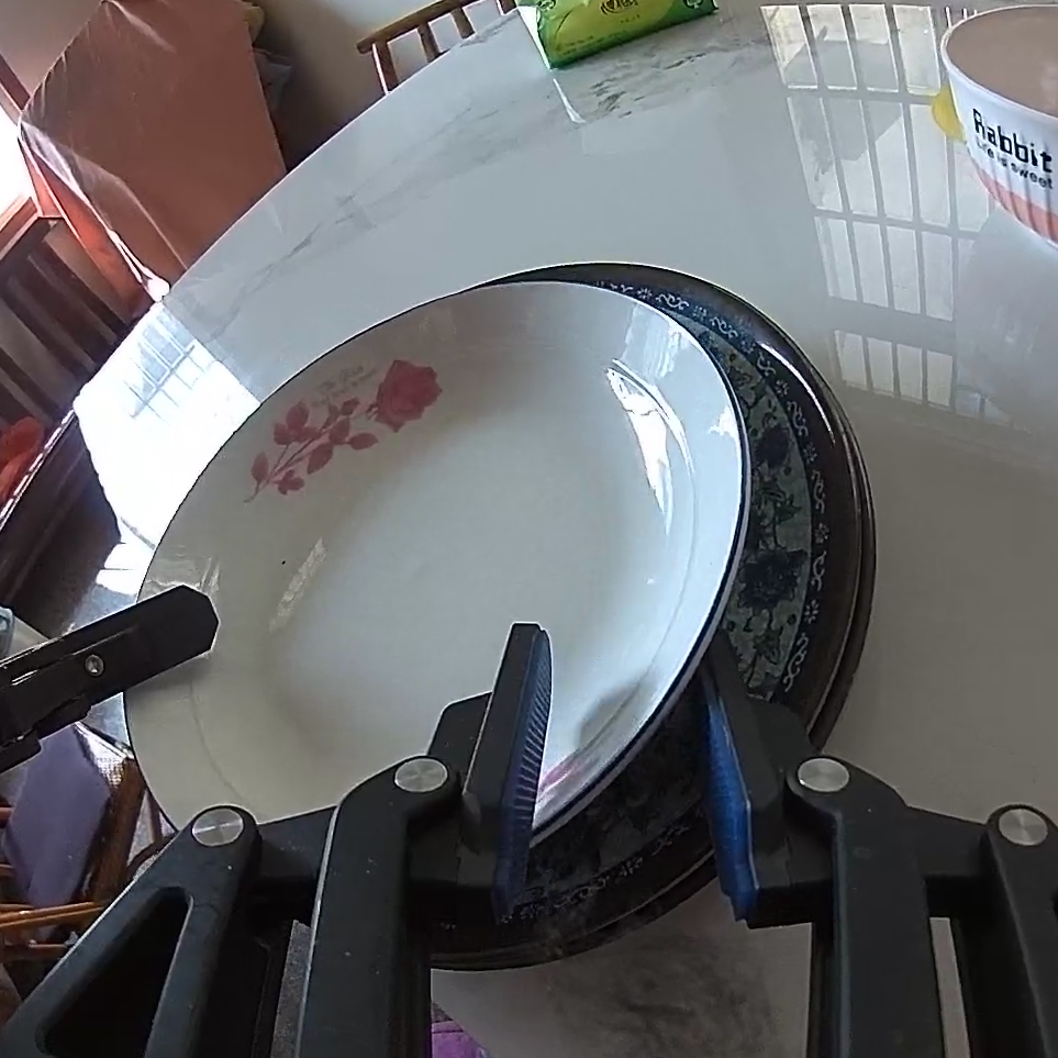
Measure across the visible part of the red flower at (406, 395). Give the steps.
True span ~ 2.2 cm
Edge pixels: (390, 427), (422, 366)
Span in the image = sqrt((422 - 390)**2 + (427 - 366)**2) = 69 px
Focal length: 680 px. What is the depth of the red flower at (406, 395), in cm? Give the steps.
Depth = focal length * true span / span in the image = 680 * 2.2 / 69 = 21.7 cm
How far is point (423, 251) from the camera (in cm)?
32.3
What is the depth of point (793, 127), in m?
0.27
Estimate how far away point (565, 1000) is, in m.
0.11
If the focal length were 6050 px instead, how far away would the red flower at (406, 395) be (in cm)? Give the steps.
Depth = focal length * true span / span in the image = 6050 * 2.2 / 69 = 192.9 cm
